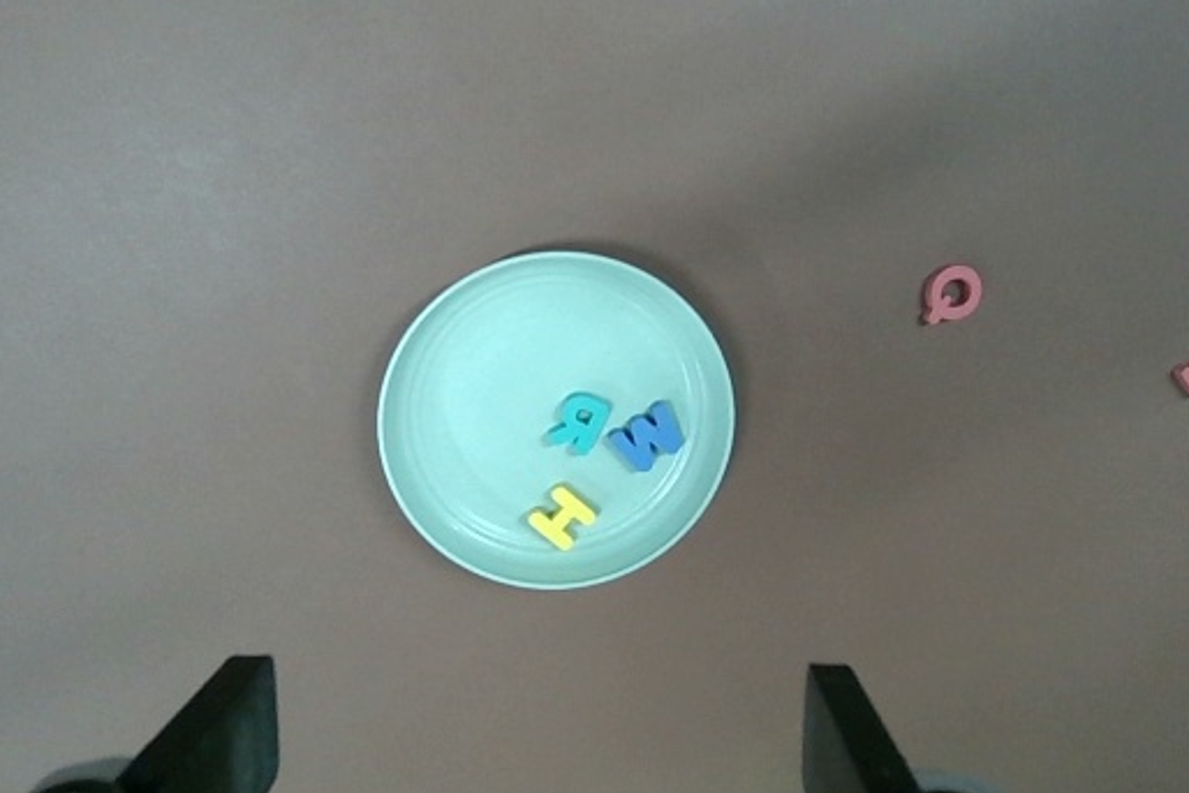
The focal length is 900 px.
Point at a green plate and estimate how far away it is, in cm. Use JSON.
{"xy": [537, 327], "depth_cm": 50.6}
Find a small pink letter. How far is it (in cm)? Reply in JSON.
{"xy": [944, 308], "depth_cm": 53.1}
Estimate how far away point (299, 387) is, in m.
0.50
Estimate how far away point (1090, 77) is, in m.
0.51
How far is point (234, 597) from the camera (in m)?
0.53
